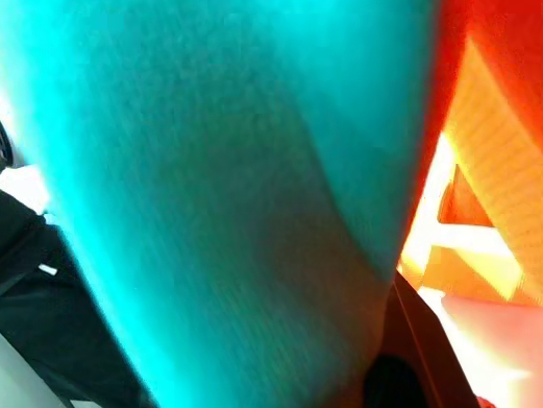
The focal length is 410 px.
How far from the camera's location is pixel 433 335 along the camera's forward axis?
69 mm

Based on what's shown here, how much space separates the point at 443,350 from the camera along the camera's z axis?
6.7 cm

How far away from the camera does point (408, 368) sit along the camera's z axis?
0.201ft

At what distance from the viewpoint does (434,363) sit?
0.209 ft

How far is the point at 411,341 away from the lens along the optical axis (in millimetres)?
65

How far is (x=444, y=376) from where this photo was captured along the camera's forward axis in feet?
0.207
